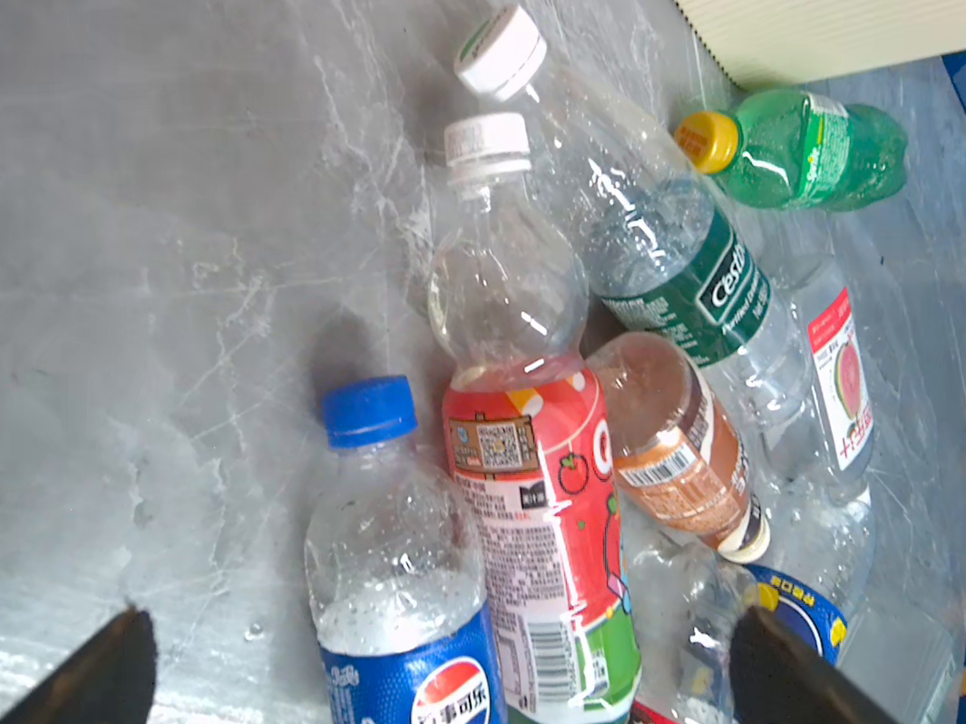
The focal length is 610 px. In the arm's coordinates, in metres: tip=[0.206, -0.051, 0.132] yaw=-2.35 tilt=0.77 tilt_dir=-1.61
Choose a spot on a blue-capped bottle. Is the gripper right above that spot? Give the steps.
Blue-capped bottle: at (391, 547)
Going straight down, the gripper lands at: (209, 474)
Offset right in the picture ≈ 0.039 m
Offset up in the picture ≈ -0.017 m
Picture right, in the arm's axes = (cos(yaw), sin(yaw)) = (cos(-2.35), sin(-2.35)) = (-0.703, -0.711)
Picture up, in the arm's axes = (-sin(yaw), cos(yaw)) = (0.711, -0.703)
Move = offset right × picture right + offset up × picture up = 0.039 × (-0.703, -0.711) + (-0.017) × (0.711, -0.703) = (-0.040, -0.016) m
Target = tip + move = (0.206, -0.051) + (-0.040, -0.016) = (0.166, -0.067) m
Length of the move = √((-0.040)² + (-0.016)²) = 0.043 m
Lined up (within 0.02 m)? 0.043 ≥ 0.02, so no
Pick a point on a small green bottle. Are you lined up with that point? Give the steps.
Small green bottle: at (796, 151)
Going straight down, the gripper lands at: (209, 474)
Offset right in the picture ≈ 0.291 m
Offset up in the picture ≈ 0.130 m
Picture right, in the arm's axes = (cos(yaw), sin(yaw)) = (cos(-2.35), sin(-2.35)) = (-0.703, -0.711)
Picture up, in the arm's axes = (-sin(yaw), cos(yaw)) = (0.711, -0.703)
Move = offset right × picture right + offset up × picture up = 0.291 × (-0.703, -0.711) + 0.130 × (0.711, -0.703) = (-0.112, -0.298) m
Target = tip + move = (0.206, -0.051) + (-0.112, -0.298) = (0.094, -0.349) m
Length of the move = √((-0.112)² + (-0.298)²) = 0.318 m
Lined up (within 0.02 m)? 0.318 ≥ 0.02, so no
